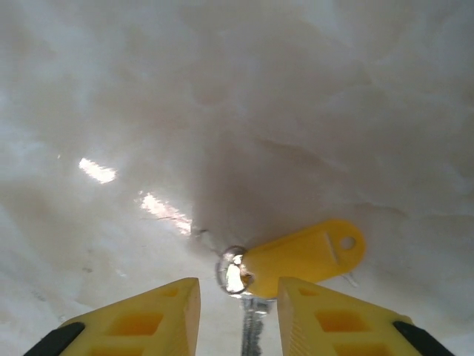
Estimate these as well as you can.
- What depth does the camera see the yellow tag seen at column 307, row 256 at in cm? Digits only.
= 11.0
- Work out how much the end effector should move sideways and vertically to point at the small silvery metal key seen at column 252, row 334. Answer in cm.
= right: 0.6; down: 4.0
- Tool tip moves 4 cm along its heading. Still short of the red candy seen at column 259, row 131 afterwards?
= No red candy in view.
